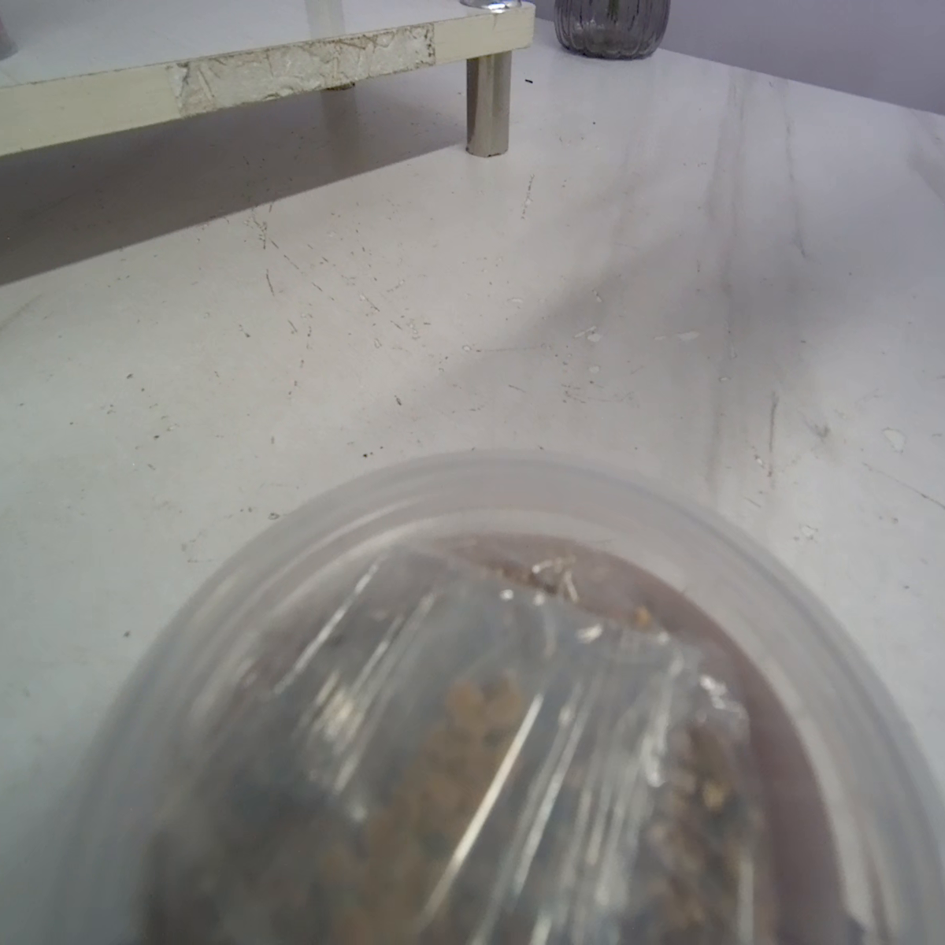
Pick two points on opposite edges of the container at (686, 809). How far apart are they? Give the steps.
Real size ~ 15.9 cm
Edges: (118, 699), (888, 699)
Size in pixels = 888 - 118 = 770 px
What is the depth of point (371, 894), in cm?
7.6
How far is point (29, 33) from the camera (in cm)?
19.3
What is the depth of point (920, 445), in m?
0.166
